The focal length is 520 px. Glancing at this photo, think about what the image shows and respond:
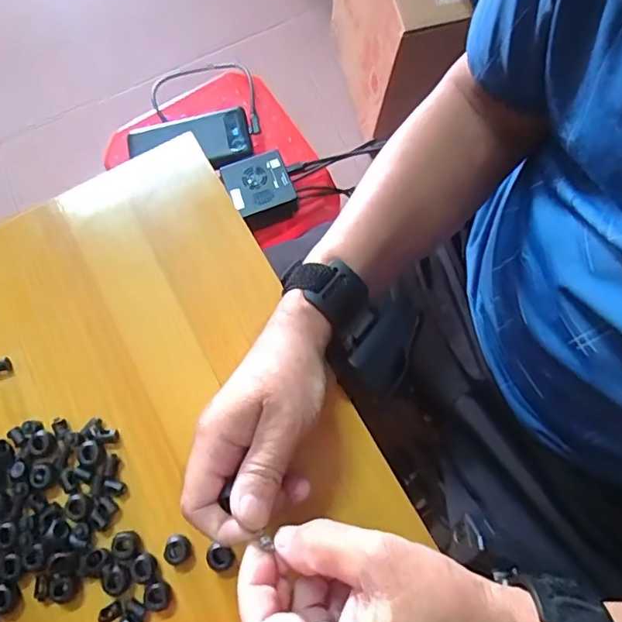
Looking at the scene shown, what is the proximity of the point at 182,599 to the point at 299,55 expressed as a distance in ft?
3.401

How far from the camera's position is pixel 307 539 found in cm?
27.3

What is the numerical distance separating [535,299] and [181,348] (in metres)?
0.249

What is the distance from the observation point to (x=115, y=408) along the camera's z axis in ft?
1.220

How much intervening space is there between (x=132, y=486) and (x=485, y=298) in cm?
29.8

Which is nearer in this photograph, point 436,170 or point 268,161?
point 436,170

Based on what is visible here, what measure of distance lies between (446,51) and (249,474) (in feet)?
2.124

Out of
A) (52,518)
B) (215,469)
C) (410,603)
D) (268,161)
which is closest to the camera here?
(410,603)

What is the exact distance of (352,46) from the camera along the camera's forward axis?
2.817ft

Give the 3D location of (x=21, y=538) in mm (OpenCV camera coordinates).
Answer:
(-188, 146, 339)

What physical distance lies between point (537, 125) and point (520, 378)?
7.17 inches

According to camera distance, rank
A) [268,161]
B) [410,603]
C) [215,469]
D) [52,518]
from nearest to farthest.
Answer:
1. [410,603]
2. [215,469]
3. [52,518]
4. [268,161]

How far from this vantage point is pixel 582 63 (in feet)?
0.871

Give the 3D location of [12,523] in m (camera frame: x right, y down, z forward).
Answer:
(-0.196, 0.138, 0.342)

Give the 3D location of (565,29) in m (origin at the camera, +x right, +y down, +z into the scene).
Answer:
(0.128, -0.143, 0.264)

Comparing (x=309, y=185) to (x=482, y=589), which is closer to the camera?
(x=482, y=589)

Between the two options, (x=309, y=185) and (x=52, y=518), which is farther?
(x=309, y=185)

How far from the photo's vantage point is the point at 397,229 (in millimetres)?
363

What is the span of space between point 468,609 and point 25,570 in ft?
0.880

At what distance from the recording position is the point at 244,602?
263 millimetres

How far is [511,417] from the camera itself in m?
0.447

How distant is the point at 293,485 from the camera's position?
1.051 feet

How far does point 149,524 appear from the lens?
35.5 centimetres
